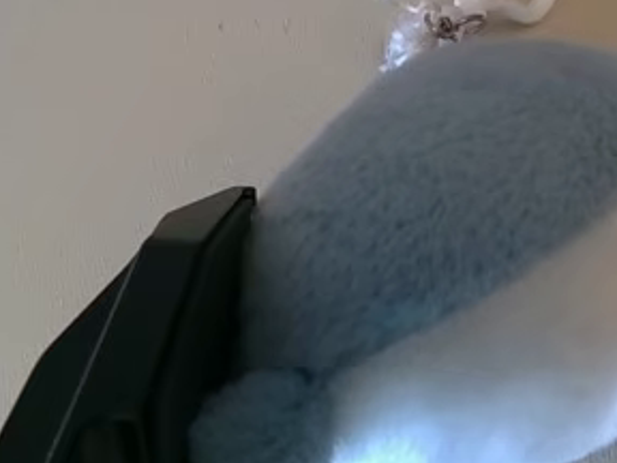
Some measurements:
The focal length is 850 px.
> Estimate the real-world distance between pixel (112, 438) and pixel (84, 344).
0.5 inches
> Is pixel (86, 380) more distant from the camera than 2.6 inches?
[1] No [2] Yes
[2]
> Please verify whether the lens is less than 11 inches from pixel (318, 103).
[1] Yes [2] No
[1]
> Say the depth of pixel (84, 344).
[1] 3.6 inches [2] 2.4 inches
[1]
